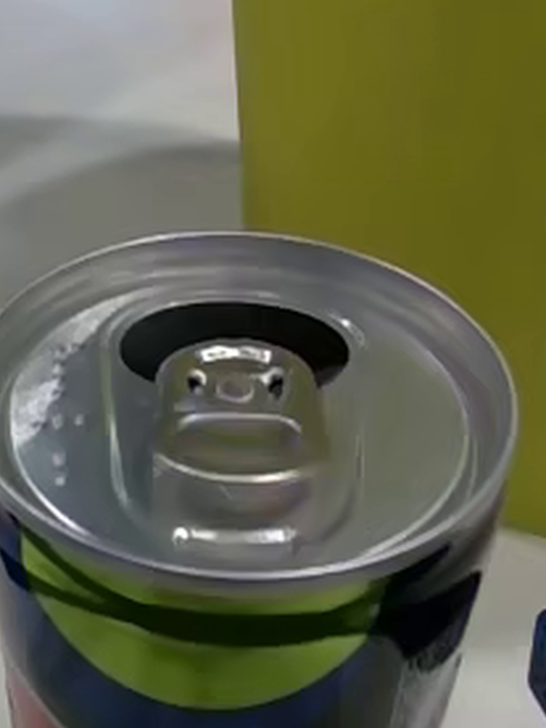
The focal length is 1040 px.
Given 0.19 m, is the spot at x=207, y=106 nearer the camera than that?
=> No.
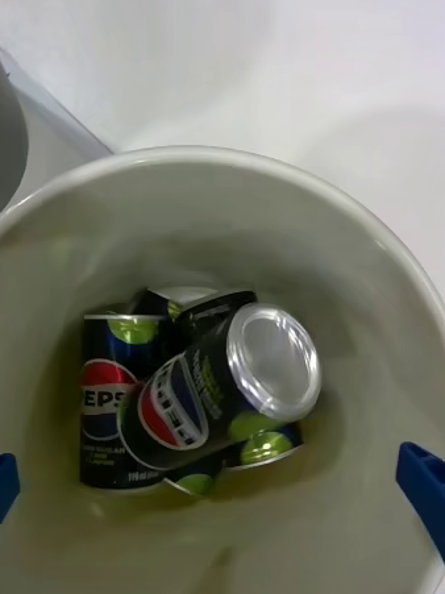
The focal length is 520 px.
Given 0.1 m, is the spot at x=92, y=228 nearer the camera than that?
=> No.
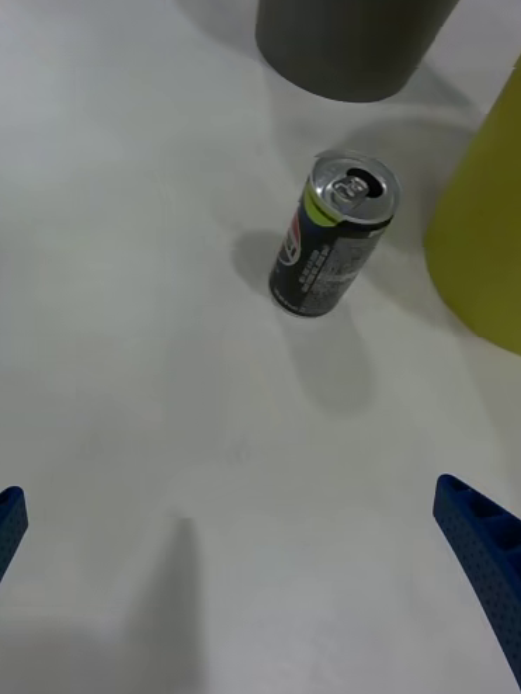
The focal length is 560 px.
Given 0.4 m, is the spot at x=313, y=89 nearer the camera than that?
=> No.
